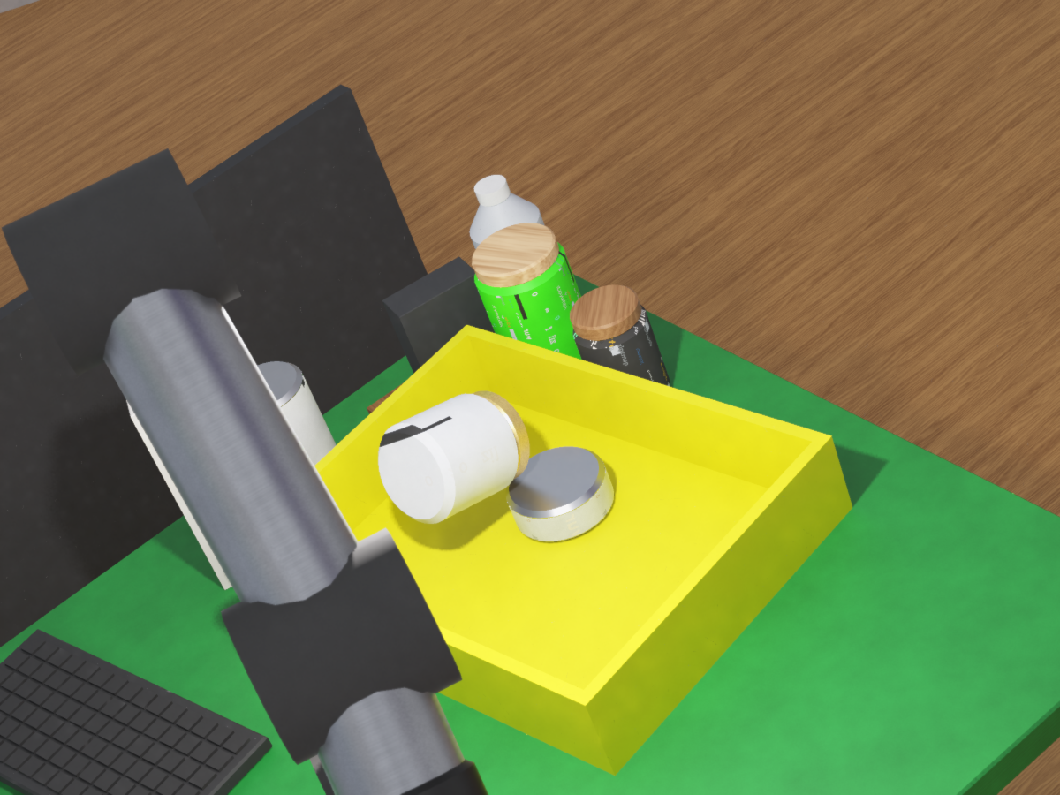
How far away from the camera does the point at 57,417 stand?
2196 millimetres

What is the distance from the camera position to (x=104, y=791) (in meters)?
1.688

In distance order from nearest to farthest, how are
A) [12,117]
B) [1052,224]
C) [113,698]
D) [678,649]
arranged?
[678,649] → [113,698] → [1052,224] → [12,117]

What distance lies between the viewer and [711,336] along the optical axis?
128.88 inches

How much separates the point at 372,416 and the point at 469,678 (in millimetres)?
317

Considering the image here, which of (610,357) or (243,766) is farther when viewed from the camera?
(610,357)

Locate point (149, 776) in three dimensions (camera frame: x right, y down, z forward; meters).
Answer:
(-0.293, 0.293, 1.682)

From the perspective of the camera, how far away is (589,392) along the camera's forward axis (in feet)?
6.008

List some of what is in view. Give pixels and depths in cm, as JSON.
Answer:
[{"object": "keyboard", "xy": [109, 730], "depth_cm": 173.9}]

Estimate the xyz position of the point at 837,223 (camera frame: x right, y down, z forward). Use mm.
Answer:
(480, -271, 3398)

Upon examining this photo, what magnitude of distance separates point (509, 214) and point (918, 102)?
1.789 m

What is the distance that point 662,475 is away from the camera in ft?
5.886

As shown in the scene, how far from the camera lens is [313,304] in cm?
233.4

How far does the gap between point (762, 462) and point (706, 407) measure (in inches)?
2.44

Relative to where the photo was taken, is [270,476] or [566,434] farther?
[566,434]

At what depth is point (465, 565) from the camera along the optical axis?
1.783 metres

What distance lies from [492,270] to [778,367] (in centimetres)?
135.3

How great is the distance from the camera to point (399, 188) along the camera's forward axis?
389.3cm
